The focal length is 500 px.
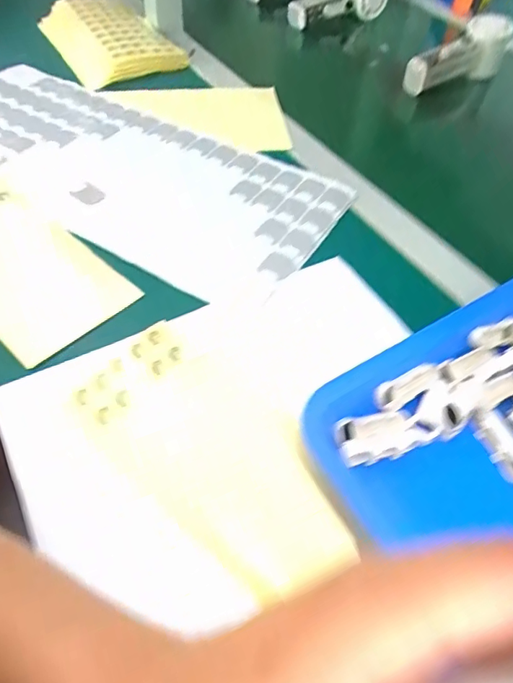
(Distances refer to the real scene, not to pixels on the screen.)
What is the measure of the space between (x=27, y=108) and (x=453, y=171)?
0.907 metres

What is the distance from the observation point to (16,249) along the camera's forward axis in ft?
1.434

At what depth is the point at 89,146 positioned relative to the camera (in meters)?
0.554

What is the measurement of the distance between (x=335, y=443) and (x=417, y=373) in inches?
3.16

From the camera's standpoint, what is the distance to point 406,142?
1.074 meters

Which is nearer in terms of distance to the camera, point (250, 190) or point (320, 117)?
point (250, 190)

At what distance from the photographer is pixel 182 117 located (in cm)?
63.8

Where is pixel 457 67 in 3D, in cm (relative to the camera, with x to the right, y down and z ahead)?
(25.9, -35.4, 65.0)

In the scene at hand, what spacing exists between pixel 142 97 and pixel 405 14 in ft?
1.911

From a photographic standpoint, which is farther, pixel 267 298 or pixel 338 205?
pixel 338 205

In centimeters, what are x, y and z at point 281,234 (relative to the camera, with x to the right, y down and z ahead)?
(2.2, -9.8, 45.8)

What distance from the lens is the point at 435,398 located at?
347 millimetres

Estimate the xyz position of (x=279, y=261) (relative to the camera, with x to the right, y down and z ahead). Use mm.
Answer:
(20, -69, 435)

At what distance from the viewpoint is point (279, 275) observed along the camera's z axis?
0.425m

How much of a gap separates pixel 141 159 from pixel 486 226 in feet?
3.057

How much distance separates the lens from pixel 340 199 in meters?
0.490

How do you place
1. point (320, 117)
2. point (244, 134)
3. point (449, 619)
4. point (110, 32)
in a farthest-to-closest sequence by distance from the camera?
point (320, 117)
point (110, 32)
point (244, 134)
point (449, 619)

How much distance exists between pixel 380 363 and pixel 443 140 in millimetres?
914

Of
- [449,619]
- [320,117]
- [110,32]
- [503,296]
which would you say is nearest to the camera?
[449,619]

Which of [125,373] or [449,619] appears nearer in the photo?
[449,619]

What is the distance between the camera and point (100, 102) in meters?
0.595

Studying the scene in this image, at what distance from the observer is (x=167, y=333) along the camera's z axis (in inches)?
15.04

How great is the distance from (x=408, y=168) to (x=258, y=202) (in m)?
0.768
